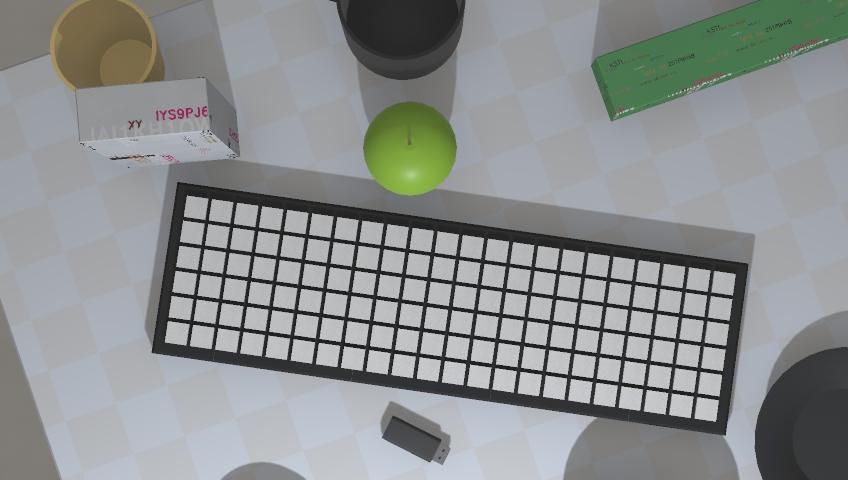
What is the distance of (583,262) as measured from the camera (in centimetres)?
121.6

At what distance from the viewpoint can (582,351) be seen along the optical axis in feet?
3.980

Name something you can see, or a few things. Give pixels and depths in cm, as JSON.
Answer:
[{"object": "cup", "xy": [105, 45], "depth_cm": 122.7}, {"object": "plug", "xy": [415, 441], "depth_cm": 121.5}]

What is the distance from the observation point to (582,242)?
1.217 m

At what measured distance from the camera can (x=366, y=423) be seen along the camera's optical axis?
1.225m

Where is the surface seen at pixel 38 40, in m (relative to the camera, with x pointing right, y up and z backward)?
(-0.472, 0.244, -1.987)

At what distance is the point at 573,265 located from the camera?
1213 millimetres

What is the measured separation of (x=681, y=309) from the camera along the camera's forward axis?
3.984ft

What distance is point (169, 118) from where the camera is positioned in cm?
106.3

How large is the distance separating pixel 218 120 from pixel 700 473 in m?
0.447

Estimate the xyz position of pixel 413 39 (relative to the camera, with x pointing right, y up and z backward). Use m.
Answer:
(-0.008, 0.153, -1.235)

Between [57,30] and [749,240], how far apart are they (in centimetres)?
53.3

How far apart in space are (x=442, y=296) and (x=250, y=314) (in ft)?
0.473

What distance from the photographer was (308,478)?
4.011 feet

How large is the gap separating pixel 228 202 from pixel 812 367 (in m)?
0.454
